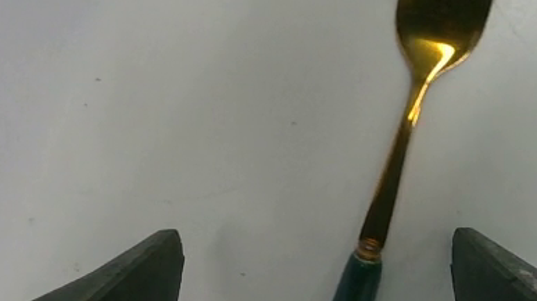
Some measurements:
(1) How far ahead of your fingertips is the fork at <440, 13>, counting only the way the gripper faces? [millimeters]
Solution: 39 millimeters
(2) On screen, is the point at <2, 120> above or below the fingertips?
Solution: above
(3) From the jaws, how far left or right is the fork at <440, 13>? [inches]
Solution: 1.3 inches right
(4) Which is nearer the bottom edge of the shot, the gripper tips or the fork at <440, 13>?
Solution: the gripper tips
